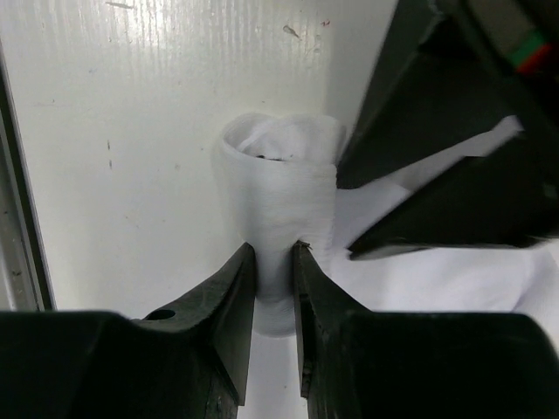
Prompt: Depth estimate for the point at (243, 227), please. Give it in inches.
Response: 5.6

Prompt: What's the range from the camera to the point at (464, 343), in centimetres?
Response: 3.2

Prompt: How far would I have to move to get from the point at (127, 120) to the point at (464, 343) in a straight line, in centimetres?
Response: 14.4

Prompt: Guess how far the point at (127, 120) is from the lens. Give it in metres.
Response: 0.140

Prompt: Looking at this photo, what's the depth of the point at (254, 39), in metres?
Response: 0.137

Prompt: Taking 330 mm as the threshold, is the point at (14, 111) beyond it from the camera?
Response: No.

